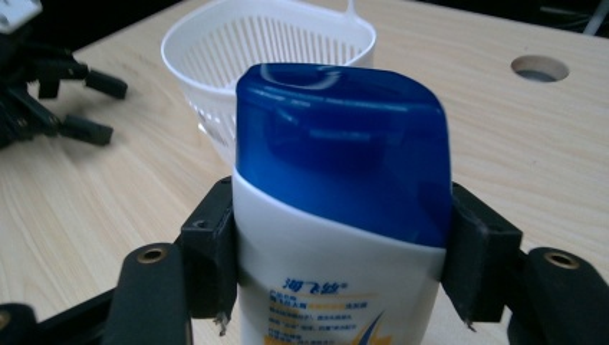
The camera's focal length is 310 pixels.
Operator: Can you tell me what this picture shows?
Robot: A white bottle with a blue cap is held between black gripper fingers, with a white slotted basket behind it on a light wooden table and another black mechanical device at the left edge.
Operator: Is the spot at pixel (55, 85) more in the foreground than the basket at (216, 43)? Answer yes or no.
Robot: no
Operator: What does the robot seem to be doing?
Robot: It seems to be gripping a bottle between its black fingers, perhaps to move it.
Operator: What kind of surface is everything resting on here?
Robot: A light wood-grain tabletop
